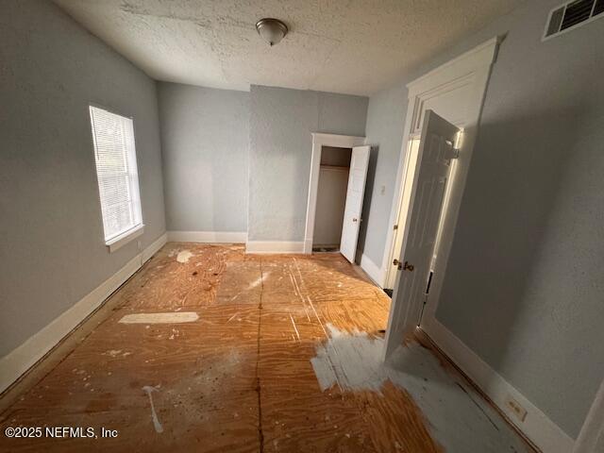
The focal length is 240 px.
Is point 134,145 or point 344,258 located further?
point 344,258

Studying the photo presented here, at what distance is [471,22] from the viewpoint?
1.82 metres

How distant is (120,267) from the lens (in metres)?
2.96

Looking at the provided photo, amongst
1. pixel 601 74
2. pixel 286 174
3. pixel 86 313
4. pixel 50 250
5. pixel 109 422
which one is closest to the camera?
pixel 601 74

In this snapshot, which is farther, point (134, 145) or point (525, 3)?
point (134, 145)

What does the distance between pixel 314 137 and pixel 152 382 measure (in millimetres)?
3707

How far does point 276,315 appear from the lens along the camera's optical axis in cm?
257

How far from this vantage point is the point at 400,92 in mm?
3047

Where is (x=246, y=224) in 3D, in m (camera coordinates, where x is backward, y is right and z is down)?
(-4.70, -1.09, -0.05)

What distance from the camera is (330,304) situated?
2857 millimetres

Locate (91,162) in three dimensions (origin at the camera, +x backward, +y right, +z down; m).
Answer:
(-2.40, -2.13, -0.64)

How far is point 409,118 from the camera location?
2805mm

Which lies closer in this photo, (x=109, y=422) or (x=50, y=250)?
(x=109, y=422)

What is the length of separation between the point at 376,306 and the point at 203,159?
3699mm

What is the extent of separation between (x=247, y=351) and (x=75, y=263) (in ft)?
5.91

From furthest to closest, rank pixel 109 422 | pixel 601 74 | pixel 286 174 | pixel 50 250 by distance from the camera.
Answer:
pixel 286 174
pixel 50 250
pixel 109 422
pixel 601 74

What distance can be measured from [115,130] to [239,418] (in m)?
3.38

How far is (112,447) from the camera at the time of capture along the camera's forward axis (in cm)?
132

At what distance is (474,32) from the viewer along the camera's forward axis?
193 centimetres

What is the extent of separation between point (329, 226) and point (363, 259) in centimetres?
122

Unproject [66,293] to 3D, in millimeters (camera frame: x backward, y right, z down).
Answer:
(-2115, -2091, 599)

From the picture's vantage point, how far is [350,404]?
165cm

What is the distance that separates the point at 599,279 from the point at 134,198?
14.9ft
